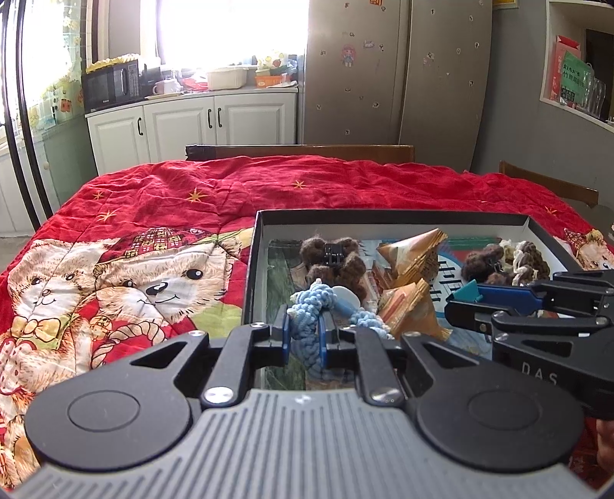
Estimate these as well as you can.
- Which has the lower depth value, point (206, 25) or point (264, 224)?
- point (264, 224)
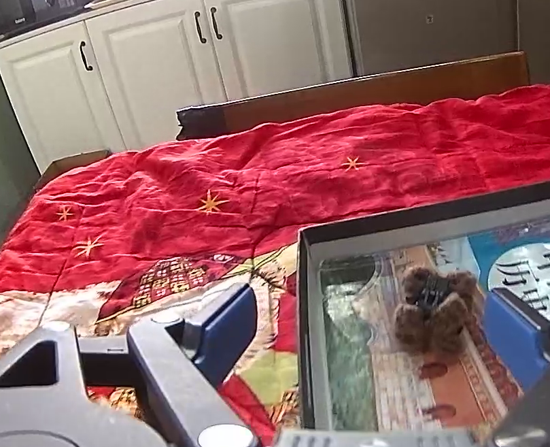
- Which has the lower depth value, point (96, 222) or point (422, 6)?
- point (96, 222)
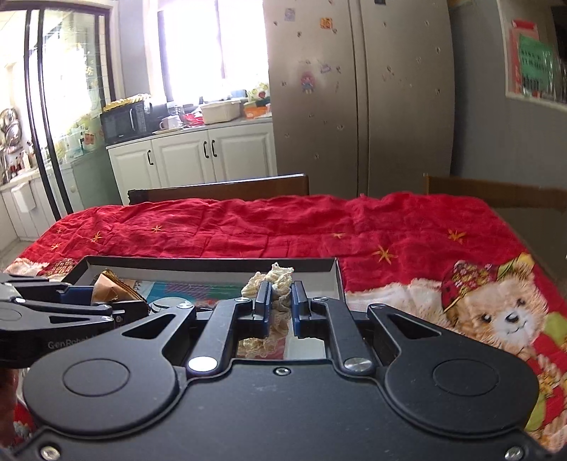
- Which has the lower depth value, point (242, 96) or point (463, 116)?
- point (463, 116)
